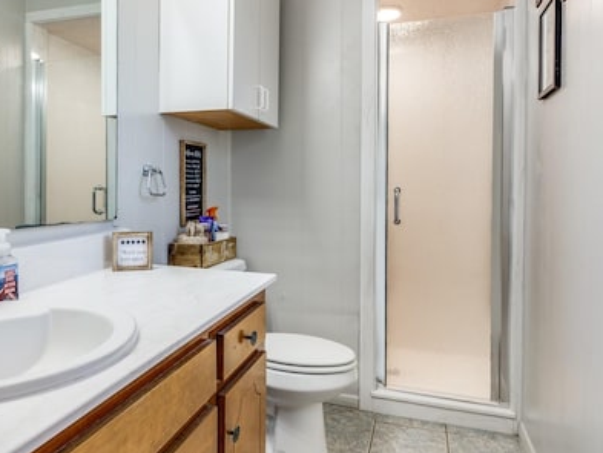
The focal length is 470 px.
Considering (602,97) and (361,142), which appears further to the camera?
(361,142)

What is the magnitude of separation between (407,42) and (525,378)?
1640 mm

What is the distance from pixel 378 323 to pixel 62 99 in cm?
182

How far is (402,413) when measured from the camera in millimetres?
2431

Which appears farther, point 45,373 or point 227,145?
point 227,145

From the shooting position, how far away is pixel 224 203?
2.50 metres

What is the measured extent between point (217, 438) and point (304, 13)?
2062mm

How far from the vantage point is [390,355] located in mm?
2581

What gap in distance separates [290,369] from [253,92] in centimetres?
116

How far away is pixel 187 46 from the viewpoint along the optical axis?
1784mm

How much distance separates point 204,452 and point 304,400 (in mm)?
885

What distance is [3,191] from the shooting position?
1.11 metres

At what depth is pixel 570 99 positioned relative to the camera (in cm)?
155

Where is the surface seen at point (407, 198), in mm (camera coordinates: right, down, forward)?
(522, -148, 2470)

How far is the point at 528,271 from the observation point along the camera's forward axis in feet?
7.08

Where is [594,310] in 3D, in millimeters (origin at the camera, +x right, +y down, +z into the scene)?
(732, 208, 1326)

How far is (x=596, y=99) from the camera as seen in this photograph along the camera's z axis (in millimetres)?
1303

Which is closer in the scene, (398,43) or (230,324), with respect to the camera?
(230,324)

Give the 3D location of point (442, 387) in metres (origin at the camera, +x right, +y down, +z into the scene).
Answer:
(0.69, 0.81, 2.56)

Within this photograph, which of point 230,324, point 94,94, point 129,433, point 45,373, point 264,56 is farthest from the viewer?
point 264,56

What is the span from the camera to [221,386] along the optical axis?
115 cm

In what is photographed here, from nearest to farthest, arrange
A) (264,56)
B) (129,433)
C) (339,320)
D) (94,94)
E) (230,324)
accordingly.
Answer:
(129,433) < (230,324) < (94,94) < (264,56) < (339,320)

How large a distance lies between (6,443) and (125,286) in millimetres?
788
